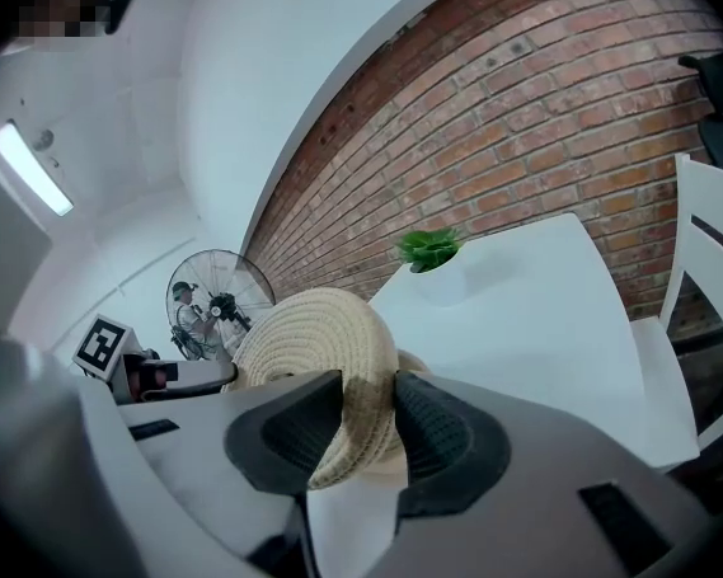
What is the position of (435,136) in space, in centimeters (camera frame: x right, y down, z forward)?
(22.0, -45.6, 45.7)

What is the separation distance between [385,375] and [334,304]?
2.50 inches

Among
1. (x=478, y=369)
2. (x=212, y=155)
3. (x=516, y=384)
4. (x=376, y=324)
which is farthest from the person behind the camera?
(x=212, y=155)

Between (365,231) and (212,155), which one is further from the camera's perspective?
(212,155)

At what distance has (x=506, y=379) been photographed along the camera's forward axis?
18.6cm

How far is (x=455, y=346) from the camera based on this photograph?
28.2 cm

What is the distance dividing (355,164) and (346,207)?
204 mm

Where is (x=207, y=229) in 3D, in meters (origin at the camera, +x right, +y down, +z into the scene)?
(-2.182, -0.822, 2.236)

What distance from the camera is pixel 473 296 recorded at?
1.157ft

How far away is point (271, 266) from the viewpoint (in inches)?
71.44

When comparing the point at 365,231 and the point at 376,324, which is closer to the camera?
the point at 376,324

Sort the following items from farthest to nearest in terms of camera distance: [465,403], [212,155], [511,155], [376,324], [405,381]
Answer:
1. [212,155]
2. [511,155]
3. [376,324]
4. [405,381]
5. [465,403]

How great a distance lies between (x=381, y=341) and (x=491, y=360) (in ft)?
0.67

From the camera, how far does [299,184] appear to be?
920 millimetres

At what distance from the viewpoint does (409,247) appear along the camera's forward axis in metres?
0.37

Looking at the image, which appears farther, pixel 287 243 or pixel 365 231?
pixel 287 243

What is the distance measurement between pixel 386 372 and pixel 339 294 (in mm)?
66

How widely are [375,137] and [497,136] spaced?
0.40 meters

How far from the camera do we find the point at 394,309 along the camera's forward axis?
0.51 metres

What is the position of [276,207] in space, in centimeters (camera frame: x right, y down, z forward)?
(-57.3, -54.0, 116.6)

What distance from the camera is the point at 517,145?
34.1cm

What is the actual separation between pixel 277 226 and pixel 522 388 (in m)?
1.49

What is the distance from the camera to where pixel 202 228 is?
7.197ft
